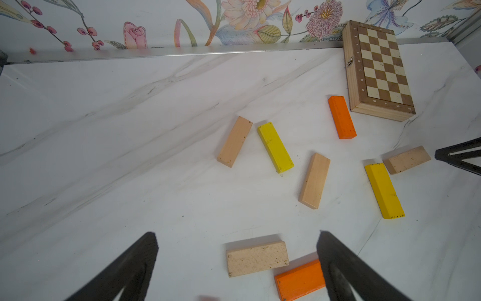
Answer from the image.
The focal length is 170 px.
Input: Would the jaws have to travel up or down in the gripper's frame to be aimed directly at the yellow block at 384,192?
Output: In the end effector's frame, pointing straight at the yellow block at 384,192 requires the gripper to move down.
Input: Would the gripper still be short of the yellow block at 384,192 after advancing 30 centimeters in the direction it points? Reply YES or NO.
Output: NO
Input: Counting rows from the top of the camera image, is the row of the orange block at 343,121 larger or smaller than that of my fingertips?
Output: The row number is smaller for the orange block at 343,121.
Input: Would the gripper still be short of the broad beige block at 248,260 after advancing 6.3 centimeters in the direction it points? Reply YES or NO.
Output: YES
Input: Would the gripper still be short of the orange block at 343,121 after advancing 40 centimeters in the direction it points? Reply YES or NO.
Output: NO
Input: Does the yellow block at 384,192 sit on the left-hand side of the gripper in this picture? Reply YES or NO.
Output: NO
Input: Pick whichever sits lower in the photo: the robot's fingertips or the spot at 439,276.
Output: The spot at 439,276 is lower in the photo.
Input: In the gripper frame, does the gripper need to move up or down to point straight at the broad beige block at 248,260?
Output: In the gripper frame, pointing straight at the broad beige block at 248,260 requires the gripper to move down.
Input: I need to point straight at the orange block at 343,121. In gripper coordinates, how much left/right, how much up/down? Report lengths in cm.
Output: The sideways and vertical offset from the gripper's axis to the orange block at 343,121 is 21.1 centimeters right and 2.3 centimeters down.
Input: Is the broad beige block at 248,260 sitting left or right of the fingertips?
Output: The answer is right.
